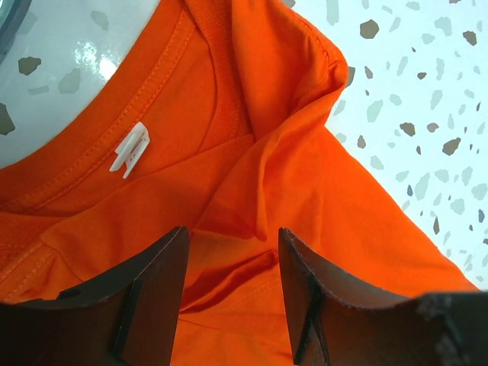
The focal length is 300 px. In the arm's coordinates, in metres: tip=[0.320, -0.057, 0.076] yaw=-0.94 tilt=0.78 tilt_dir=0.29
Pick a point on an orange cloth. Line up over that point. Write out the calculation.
Orange cloth: pixel (232, 84)
Going straight down, the gripper lands at: (211, 214)
Gap right in the image ~ 0.017 m
Gap up in the image ~ 0.086 m
Image right, in the arm's axes = (cos(yaw), sin(yaw)) = (cos(-0.94), sin(-0.94)) = (0.590, -0.808)
Image up, in the arm's axes = (-sin(yaw), cos(yaw)) = (0.808, 0.590)
Move = gap right * image right + gap up * image up = 0.017 * (0.590, -0.808) + 0.086 * (0.808, 0.590) = (0.080, 0.037) m
Goal = tip + move = (0.320, -0.057) + (0.080, 0.037) = (0.400, -0.020) m
Distance to move = sqrt(0.080**2 + 0.037**2) = 0.088 m
Lined up before moving (within 0.02 m)? 0.088 >= 0.02, so no
